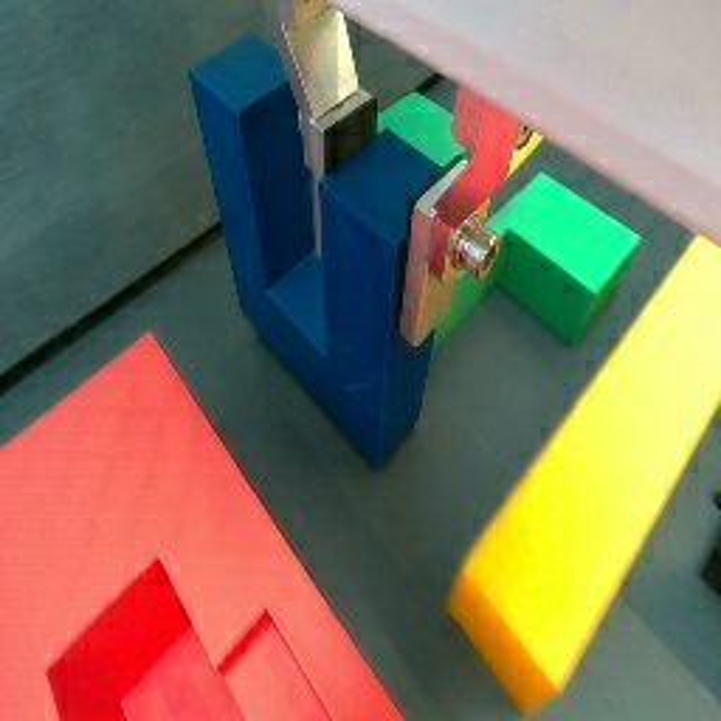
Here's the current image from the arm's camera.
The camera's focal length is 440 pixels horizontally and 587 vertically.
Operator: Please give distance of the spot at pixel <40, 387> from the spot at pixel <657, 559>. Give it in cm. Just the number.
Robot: 29.6
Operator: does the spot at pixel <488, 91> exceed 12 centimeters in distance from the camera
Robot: No.
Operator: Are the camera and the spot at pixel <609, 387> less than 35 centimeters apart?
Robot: Yes.
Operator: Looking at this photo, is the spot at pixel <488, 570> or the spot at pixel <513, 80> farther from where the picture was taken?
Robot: spot at pixel <488, 570>
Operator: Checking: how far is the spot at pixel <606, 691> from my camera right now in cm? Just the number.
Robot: 15.6
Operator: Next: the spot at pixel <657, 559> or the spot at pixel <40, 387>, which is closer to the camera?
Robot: spot at pixel <657, 559>
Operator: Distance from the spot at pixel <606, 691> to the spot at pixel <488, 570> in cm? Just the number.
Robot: 6.2
